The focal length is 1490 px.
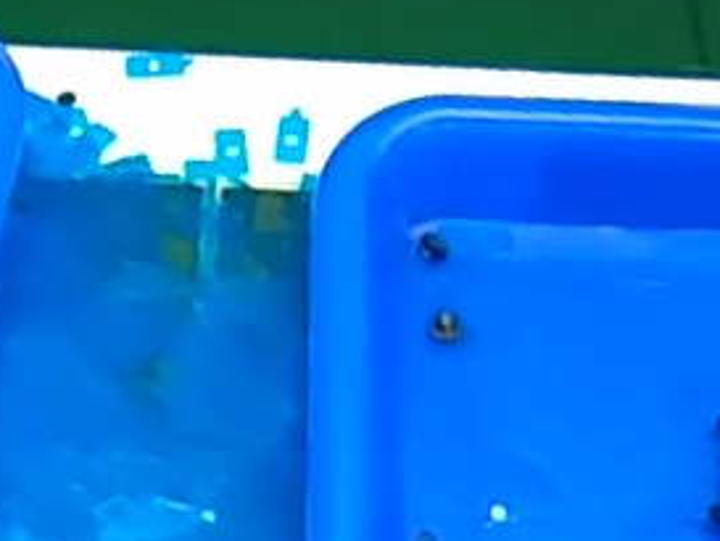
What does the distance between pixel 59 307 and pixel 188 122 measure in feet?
0.195

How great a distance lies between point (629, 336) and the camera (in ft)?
1.104

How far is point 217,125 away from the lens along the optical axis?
1.218ft

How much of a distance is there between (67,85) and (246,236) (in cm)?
6.3

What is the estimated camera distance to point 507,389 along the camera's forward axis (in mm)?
328

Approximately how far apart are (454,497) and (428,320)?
0.139ft

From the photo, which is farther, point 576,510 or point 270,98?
point 270,98

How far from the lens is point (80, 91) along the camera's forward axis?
0.375 m

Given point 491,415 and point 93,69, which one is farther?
point 93,69

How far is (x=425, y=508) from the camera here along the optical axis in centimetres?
31.0

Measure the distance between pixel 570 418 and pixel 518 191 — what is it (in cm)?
5.5

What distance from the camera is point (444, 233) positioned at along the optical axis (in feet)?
1.136

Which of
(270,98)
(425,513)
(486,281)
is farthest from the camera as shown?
(270,98)

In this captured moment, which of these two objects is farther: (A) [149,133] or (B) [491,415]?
(A) [149,133]

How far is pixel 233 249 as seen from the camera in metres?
0.353

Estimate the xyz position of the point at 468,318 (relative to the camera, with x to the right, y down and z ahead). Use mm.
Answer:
(24, 11, 336)

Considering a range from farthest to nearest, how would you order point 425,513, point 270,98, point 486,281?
point 270,98
point 486,281
point 425,513

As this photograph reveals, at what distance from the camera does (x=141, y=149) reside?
0.366m

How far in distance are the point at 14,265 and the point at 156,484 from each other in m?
0.067

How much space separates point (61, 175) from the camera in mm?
360

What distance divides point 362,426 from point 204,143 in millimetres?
102

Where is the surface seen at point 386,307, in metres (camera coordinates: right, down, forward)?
(0.006, 0.008, 0.334)

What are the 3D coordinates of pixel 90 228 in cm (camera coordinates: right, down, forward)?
(-6.4, -1.0, 35.4)
